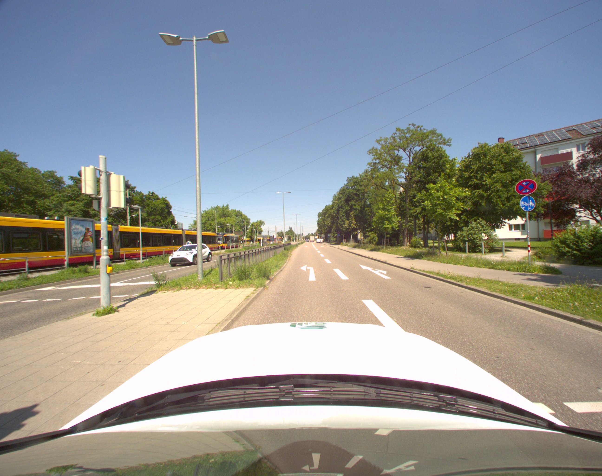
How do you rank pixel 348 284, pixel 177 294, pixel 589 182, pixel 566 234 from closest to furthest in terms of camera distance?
pixel 177 294, pixel 348 284, pixel 566 234, pixel 589 182

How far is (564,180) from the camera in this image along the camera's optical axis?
19.6 meters

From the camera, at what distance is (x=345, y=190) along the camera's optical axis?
54910 mm

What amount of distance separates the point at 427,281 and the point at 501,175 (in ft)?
56.8

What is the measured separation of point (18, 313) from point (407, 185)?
99.2ft

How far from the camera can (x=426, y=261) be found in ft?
42.9

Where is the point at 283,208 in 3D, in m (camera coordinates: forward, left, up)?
(34.21, 3.30, 4.21)

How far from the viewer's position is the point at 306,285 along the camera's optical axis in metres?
7.70

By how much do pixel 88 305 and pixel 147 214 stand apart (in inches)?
2438

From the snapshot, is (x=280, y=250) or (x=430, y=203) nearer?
(x=430, y=203)

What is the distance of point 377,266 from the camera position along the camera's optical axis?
40.1 feet

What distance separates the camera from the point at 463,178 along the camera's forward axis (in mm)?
22854

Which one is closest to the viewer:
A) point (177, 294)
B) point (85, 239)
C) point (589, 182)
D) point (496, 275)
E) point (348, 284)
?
point (177, 294)

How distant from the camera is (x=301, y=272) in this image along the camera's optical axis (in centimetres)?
1067

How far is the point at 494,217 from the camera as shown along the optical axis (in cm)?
2028

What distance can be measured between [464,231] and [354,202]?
3220 cm

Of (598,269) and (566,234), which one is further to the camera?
(566,234)

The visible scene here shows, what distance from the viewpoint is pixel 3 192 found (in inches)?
1839

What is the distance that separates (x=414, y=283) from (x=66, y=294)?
11734 mm

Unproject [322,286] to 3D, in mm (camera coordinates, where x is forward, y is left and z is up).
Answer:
(7250, -550, -1585)

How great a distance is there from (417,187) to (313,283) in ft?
92.0

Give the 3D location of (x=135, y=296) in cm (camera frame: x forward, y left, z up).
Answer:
(670, 504, -175)

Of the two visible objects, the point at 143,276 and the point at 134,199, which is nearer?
the point at 143,276
